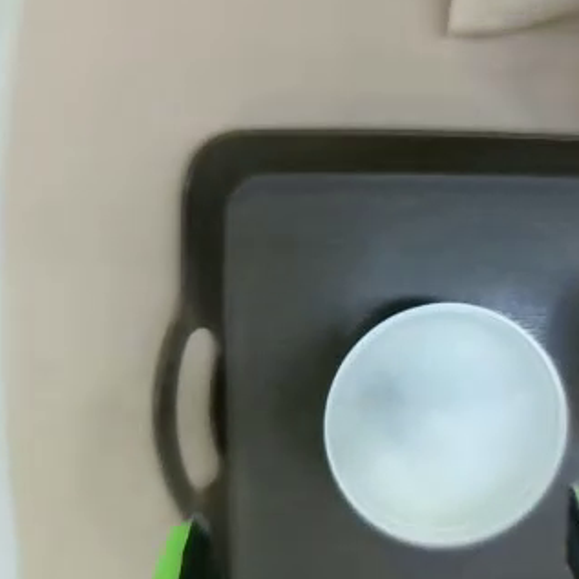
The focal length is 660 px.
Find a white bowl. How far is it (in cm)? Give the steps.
Pixel: (446, 424)
Edges: (324, 426), (567, 426)
Apparent size = 567 - 324 = 243 px
True size ≈ 12.8 cm
Distance from the camera = focal length · true size / apparent size = 660 · 12.8 / 243 = 34.8 cm
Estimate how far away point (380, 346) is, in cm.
34.8
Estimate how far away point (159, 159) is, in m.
0.35
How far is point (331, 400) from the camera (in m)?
0.34
